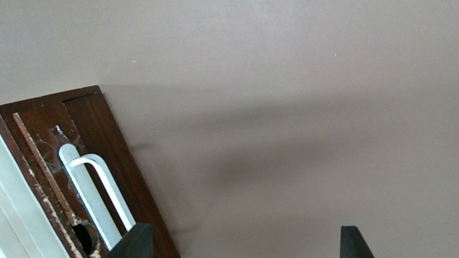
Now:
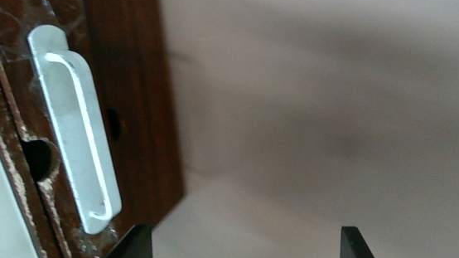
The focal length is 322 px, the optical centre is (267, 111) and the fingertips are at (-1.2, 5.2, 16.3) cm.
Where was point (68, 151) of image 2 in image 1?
[102, 226]
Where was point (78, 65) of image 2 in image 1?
[96, 160]
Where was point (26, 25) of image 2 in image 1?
[55, 147]
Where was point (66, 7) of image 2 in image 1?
[69, 131]
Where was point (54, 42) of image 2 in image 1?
[72, 154]
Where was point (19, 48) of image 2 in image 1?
[56, 162]
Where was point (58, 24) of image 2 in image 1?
[70, 142]
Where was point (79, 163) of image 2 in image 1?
[111, 233]
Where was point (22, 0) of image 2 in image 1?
[49, 132]
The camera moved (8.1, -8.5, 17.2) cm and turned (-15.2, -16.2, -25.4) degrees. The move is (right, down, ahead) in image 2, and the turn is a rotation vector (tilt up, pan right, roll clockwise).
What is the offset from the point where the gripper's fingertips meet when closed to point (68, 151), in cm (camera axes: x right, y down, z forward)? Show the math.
Match in image 1: (102, 226)
Lens distortion: small
Corrected for the turn = (102, 226) rotated by (15.2, 16.2, 25.4) degrees = (195, 80)
Parallax in x = 195 - 68 = 127 px
Pixels from centre = 195 - 267 = -72 px
Depth = (focal length × move right - pixels from centre × move ahead) / parallax = (322 × 8.1 - (-72) × 17.2) / 127 = (2608.2 - (-1238.4)) / 127 = 3846.6 / 127 = 30.3 cm
Right of the camera ≈ -18.9 cm
Down from the camera ≈ 3.8 cm
Offset = (right, down, depth) - fingertips = (-18.9, 3.8, 30.3) - (-1.2, 5.2, 16.3) = (-17.7, -1.4, 14.0) cm
Would the fingertips close on that exact spot? no
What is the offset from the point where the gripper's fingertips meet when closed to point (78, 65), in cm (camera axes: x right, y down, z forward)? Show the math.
Match in image 1: (96, 160)
Lens distortion: small
Corrected for the turn = (96, 160) rotated by (15.2, 16.2, 25.4) degrees = (209, 23)
Parallax in x = 209 - 78 = 131 px
Pixels from centre = 209 - 267 = -58 px
Depth = (focal length × move right - pixels from centre × move ahead) / parallax = (322 × 8.1 - (-58) × 17.2) / 131 = (2608.2 - (-997.6)) / 131 = 3605.8 / 131 = 27.5 cm
Right of the camera ≈ -16.3 cm
Down from the camera ≈ -3.9 cm
Offset = (right, down, depth) - fingertips = (-16.3, -3.9, 27.5) - (-1.2, 5.2, 16.3) = (-15.1, -9.1, 11.2) cm
Would the fingertips close on that exact spot? no
